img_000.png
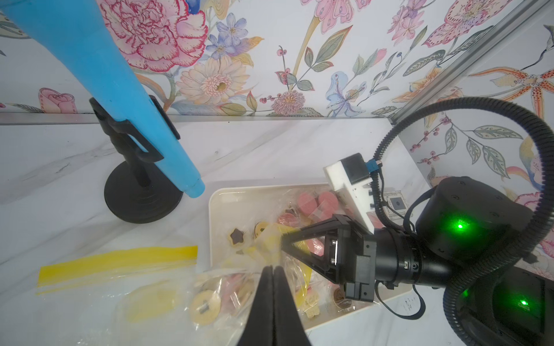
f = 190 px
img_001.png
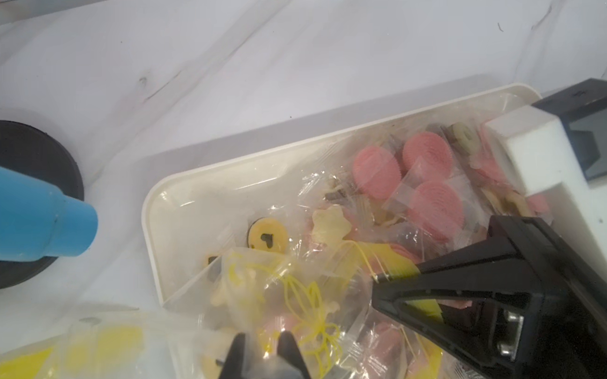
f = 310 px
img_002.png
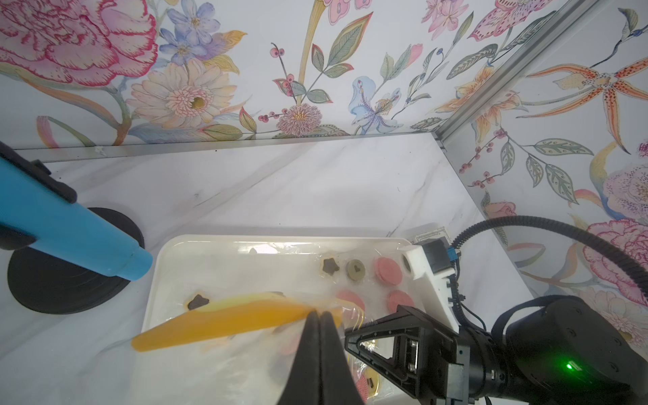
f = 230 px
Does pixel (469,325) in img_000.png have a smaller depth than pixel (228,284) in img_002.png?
yes
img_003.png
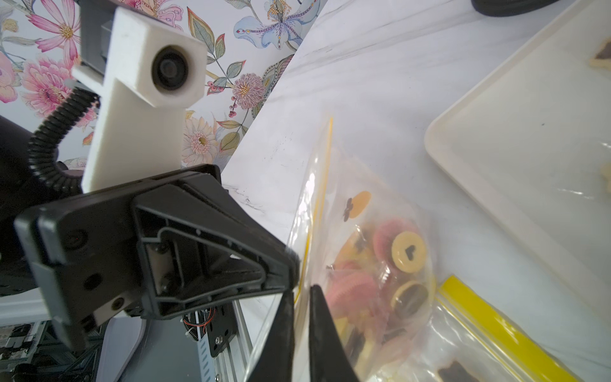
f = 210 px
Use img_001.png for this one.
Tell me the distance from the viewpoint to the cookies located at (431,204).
about 26.6 cm
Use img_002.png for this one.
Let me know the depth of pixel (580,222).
about 46.4 cm
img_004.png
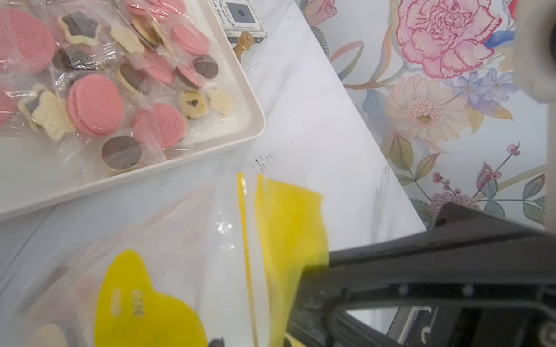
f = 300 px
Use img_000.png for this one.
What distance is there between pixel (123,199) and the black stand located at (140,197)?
about 2.2 cm
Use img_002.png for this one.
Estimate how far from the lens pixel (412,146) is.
about 57.8 cm
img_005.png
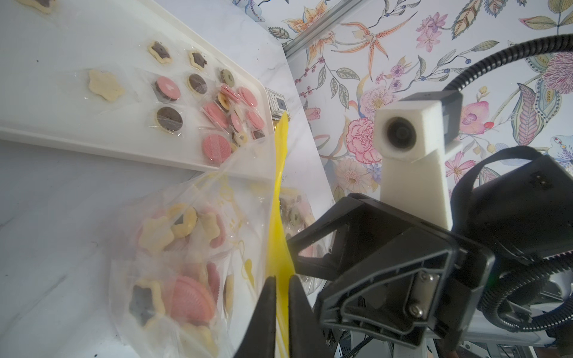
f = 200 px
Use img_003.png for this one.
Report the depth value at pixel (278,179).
about 41.2 cm
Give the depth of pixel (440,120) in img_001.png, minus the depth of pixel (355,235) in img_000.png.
8.7 cm
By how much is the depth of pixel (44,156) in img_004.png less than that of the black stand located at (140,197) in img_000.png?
10.0 cm
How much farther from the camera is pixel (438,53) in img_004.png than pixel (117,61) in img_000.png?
40.3 cm
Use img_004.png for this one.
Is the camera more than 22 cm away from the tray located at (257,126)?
yes
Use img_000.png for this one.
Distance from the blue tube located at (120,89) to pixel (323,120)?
about 49.5 cm
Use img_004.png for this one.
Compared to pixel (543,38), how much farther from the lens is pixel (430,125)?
about 48.9 cm
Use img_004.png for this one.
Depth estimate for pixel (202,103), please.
about 30.8 cm
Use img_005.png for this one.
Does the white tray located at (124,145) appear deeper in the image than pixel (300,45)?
no
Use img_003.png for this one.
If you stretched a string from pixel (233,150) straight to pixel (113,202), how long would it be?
about 56.7 cm
